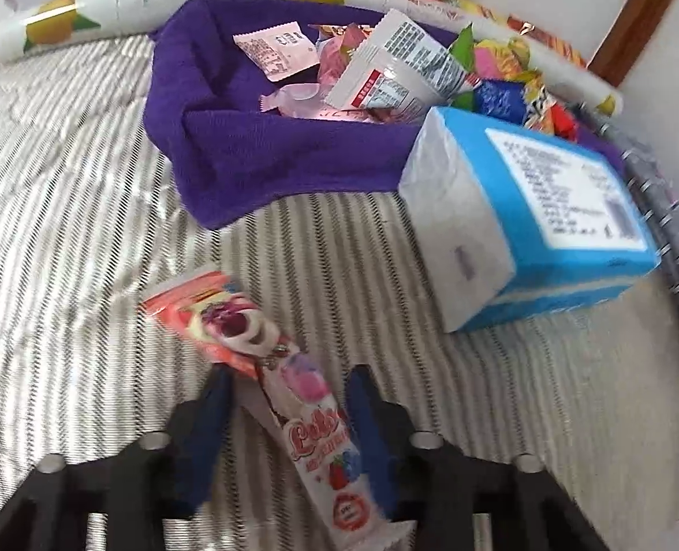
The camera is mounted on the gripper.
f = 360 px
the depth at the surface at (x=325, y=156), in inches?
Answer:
6.3 in
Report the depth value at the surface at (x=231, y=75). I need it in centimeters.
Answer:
20.6 cm
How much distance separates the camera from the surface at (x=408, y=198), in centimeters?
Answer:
17.8 cm
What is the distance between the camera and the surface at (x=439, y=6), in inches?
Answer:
11.1 in
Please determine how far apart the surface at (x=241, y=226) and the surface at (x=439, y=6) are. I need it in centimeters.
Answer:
32.8 cm
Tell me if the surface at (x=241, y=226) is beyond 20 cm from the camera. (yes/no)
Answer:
No
